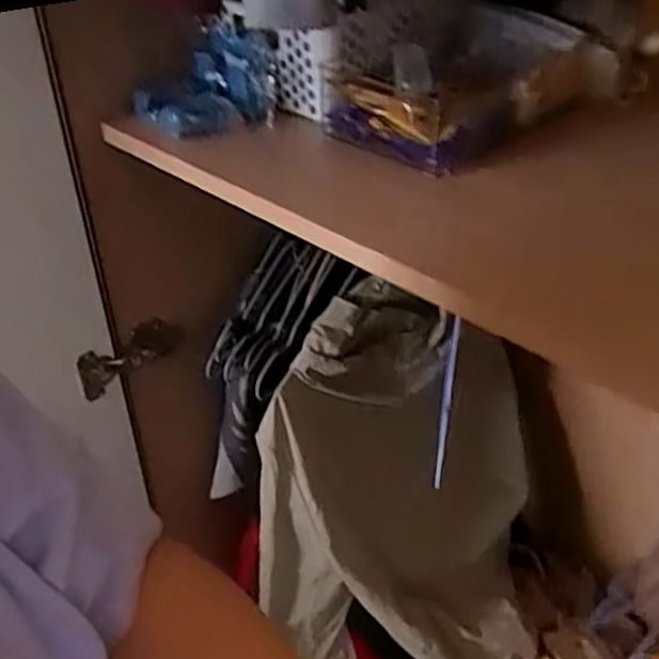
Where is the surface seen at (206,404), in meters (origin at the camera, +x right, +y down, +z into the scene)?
(-0.147, 0.090, 0.869)

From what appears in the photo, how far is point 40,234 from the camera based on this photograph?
72.2 cm

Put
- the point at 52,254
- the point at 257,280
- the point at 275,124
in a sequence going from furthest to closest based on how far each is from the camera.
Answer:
the point at 257,280, the point at 52,254, the point at 275,124

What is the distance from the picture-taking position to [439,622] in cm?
94.8

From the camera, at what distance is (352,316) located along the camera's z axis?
0.828 metres

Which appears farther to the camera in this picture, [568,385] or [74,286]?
[568,385]

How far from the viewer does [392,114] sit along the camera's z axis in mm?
576

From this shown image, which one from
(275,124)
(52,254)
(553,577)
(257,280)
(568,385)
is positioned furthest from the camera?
(553,577)

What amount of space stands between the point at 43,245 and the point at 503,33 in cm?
47.9

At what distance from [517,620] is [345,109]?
0.741 m

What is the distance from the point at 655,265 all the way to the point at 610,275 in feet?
0.134

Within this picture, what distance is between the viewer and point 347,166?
24.01 inches

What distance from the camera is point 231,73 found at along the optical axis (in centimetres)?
65.5

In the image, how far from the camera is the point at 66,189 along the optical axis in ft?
2.265

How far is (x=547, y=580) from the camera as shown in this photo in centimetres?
119.2

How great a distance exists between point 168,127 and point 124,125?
5.8cm

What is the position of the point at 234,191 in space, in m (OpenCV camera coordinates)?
(-0.074, -0.107, 0.561)

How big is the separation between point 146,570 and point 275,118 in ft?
1.486

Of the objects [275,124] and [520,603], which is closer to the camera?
[275,124]

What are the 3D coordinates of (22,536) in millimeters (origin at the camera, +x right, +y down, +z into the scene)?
(-116, 78, 273)

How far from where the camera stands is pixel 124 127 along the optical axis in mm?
662

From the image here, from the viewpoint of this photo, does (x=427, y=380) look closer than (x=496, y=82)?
No

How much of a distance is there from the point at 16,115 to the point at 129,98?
0.335 feet
